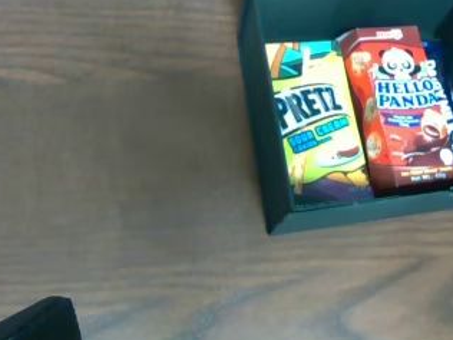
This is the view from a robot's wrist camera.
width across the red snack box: 3 inches
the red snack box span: 5 inches
